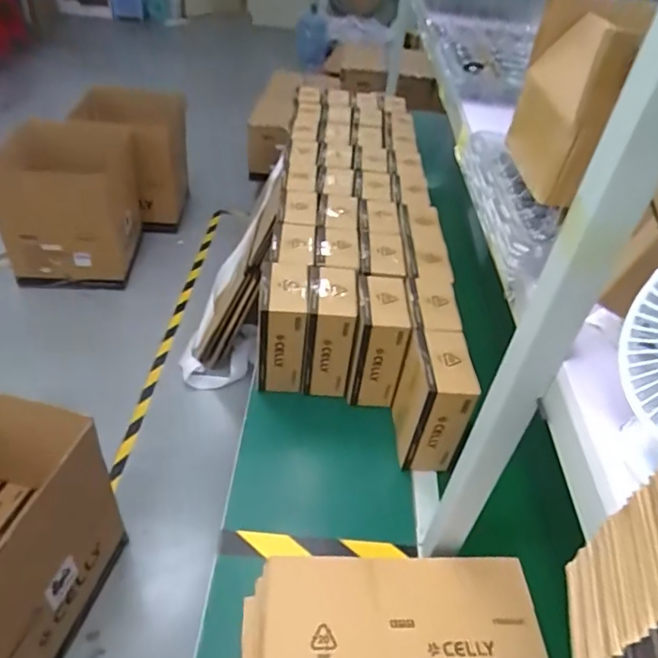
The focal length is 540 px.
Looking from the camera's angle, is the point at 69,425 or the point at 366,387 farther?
the point at 69,425

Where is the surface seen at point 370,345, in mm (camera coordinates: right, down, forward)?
(73, 29, 956)

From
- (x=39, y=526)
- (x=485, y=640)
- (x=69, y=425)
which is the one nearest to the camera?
(x=485, y=640)

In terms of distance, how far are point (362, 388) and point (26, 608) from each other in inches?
34.55

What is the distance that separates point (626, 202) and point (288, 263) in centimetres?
74.7

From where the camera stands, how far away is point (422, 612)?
2.203 ft

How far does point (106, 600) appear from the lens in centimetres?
149.6

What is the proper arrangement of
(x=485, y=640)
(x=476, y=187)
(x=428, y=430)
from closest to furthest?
(x=485, y=640)
(x=476, y=187)
(x=428, y=430)

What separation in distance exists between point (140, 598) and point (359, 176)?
1.296 m

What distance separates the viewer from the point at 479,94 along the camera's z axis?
1.099 m

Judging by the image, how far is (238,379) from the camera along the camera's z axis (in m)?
2.282

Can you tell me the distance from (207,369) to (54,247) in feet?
3.501

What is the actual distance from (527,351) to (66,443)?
1248 millimetres

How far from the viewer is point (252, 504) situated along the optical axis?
4.059 feet

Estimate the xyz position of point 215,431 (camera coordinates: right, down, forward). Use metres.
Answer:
(-0.420, 0.381, 2.002)

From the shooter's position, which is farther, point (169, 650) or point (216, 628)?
point (169, 650)

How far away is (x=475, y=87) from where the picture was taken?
1.088 metres

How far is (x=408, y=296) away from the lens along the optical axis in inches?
38.93

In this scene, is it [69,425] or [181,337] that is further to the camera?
[181,337]

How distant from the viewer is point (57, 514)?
1214 millimetres

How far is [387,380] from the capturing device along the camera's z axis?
1010mm

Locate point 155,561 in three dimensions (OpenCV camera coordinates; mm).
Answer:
(-512, 685, 1596)

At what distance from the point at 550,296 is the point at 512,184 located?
1.017ft
